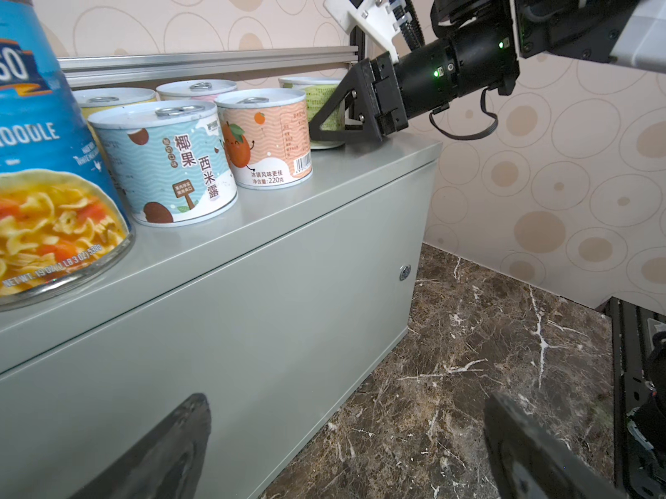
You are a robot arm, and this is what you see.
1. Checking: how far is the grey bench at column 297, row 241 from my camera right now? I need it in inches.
9.4 in.
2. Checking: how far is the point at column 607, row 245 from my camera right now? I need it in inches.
22.7 in.
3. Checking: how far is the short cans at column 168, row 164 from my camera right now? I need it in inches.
6.9 in.
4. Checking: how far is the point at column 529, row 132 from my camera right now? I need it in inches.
23.1 in.
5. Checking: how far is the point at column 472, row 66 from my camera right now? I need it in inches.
9.9 in.
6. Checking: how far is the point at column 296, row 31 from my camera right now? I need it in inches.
24.1 in.
